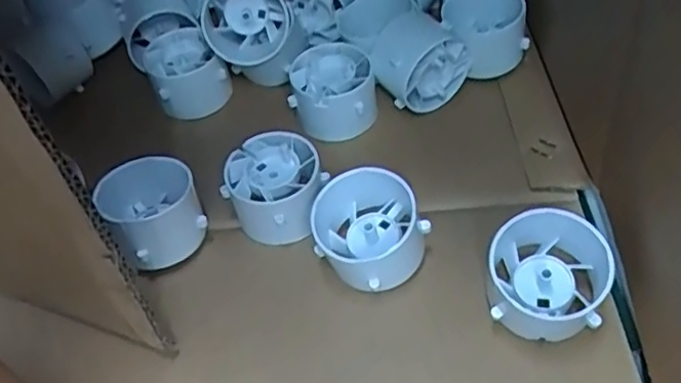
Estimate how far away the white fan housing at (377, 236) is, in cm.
30.8
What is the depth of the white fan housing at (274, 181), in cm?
33.4
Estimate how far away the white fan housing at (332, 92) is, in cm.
37.6
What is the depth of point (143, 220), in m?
0.312
